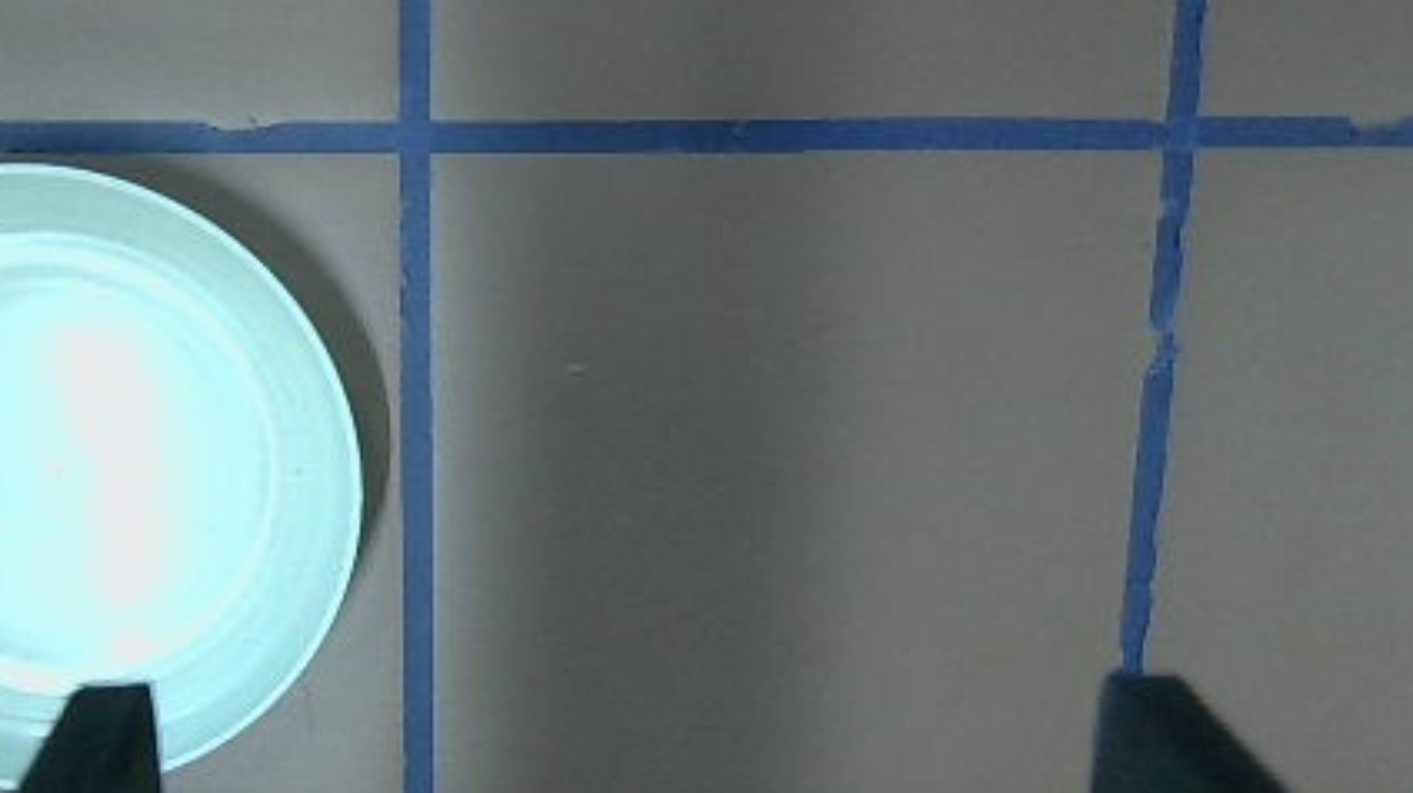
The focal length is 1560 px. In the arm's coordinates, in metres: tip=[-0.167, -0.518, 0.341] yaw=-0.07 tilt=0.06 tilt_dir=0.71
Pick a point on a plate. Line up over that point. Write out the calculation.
Plate: pixel (34, 434)
Where the gripper would land: (524, 294)
Offset right in the picture ≈ -0.156 m
Offset up in the picture ≈ -0.042 m
Picture right, in the arm's axes = (cos(yaw), sin(yaw)) = (cos(-0.07), sin(-0.07)) = (0.998, -0.070)
Picture up, in the arm's axes = (-sin(yaw), cos(yaw)) = (0.070, 0.998)
Move = offset right × picture right + offset up × picture up = -0.156 × (0.998, -0.070) + (-0.042) × (0.070, 0.998) = (-0.159, -0.031) m
New position = tip + move = (-0.167, -0.518) + (-0.159, -0.031) = (-0.326, -0.549) m
Length of the move = √((-0.159)² + (-0.031)²) = 0.162 m
Already lined up (within 0.02 m)? 0.162 ≥ 0.02, so no
